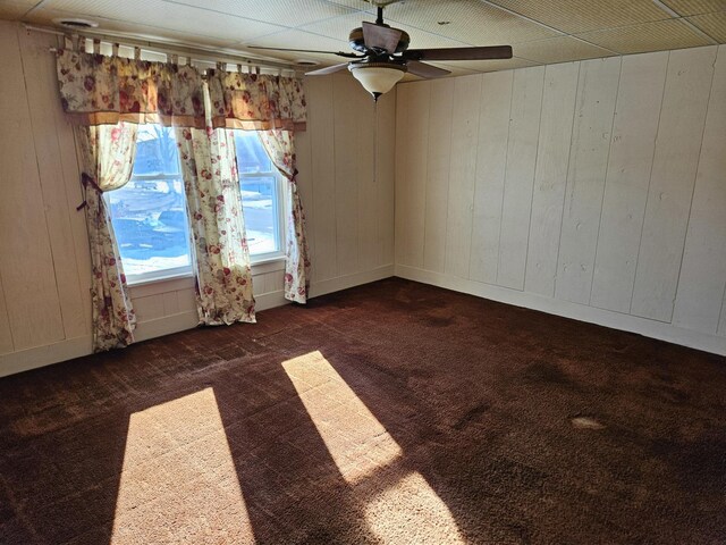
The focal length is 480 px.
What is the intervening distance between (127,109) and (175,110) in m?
0.35

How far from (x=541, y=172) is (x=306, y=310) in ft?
8.62

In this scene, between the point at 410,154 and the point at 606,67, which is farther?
the point at 410,154

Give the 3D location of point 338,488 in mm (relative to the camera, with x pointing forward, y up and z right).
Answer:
(2297, -1038, -117)

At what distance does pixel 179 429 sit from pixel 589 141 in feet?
12.9

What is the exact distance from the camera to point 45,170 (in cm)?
336

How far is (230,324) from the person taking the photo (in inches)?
172

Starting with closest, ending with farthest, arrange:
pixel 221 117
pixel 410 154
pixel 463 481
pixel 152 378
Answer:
pixel 463 481
pixel 152 378
pixel 221 117
pixel 410 154

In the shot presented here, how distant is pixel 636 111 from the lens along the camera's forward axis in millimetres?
3865

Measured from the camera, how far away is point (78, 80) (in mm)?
3312

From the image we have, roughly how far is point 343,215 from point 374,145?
903 mm

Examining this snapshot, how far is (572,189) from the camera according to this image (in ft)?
14.2

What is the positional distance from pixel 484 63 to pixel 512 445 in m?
3.19

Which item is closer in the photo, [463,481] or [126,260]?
[463,481]

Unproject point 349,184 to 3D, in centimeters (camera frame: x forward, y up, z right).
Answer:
(529, 97, -14)

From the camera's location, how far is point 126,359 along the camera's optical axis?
3.67 m

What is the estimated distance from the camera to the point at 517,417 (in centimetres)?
289

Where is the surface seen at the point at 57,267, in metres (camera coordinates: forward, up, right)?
(3.50, 0.04, -2.24)

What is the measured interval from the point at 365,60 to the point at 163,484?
7.70ft

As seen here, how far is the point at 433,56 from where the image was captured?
249 centimetres

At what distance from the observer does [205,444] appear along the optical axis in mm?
2643

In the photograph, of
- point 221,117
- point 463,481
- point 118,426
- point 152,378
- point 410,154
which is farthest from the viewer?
point 410,154

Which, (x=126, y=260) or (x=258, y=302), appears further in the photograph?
(x=258, y=302)
